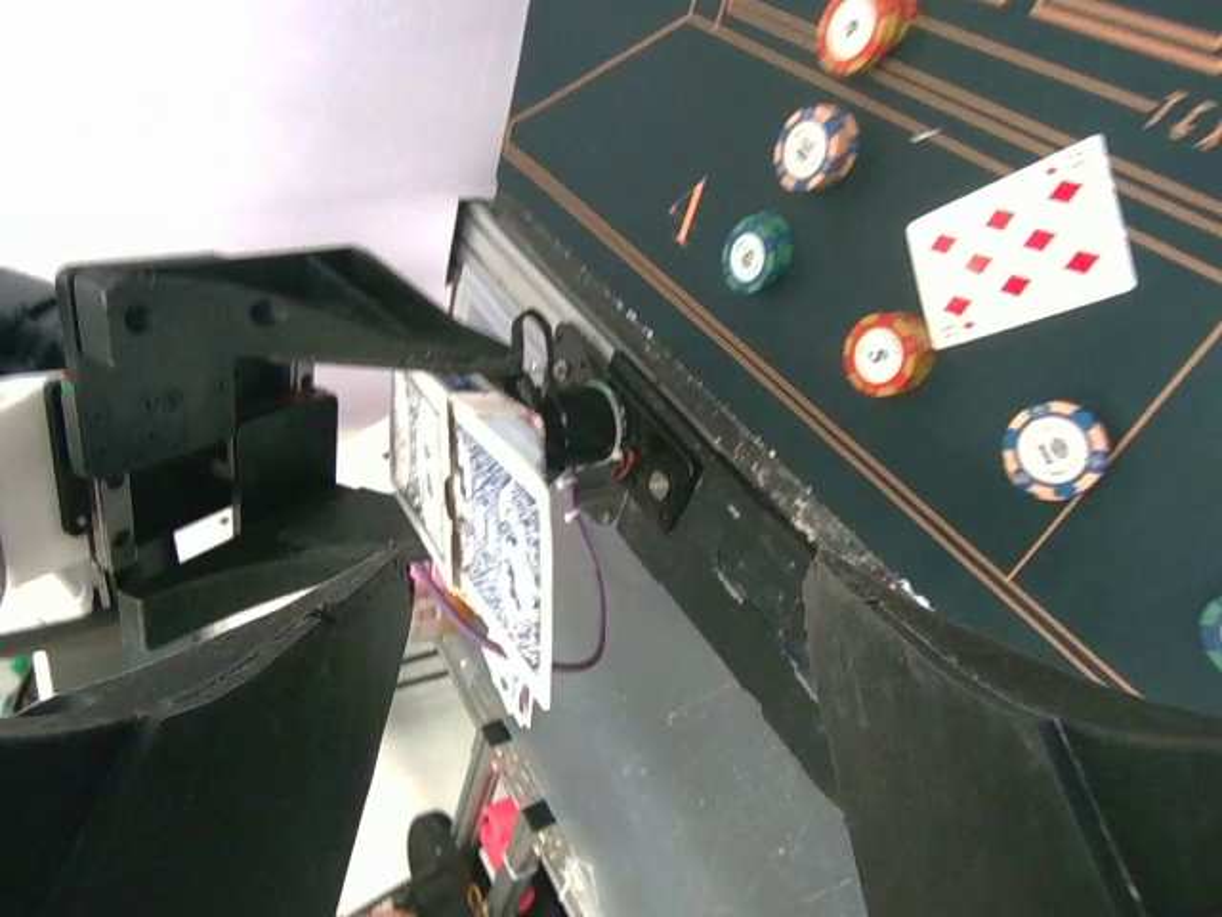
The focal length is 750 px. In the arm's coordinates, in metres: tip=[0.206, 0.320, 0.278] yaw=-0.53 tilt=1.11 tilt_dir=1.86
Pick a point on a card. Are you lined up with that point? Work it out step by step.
Card: at (1028, 249)
Where the gripper would land if lowered vertically: (1149, 440)
Offset right in the picture ≈ -0.055 m
Offset up in the picture ≈ 0.076 m
Picture right, in the arm's axes = (cos(yaw), sin(yaw)) = (cos(-0.53), sin(-0.53)) = (0.863, -0.506)
Picture up, in the arm's axes = (-sin(yaw), cos(yaw)) = (0.506, 0.863)
Move = offset right × picture right + offset up × picture up = -0.055 × (0.863, -0.506) + 0.076 × (0.506, 0.863) = (-0.009, 0.093) m
Goal = tip + move = (0.206, 0.320) + (-0.009, 0.093) = (0.197, 0.413) m
Length of the move = √((-0.009)² + 0.093²) = 0.093 m
Lined up (within 0.02 m)? 0.093 ≥ 0.02, so no
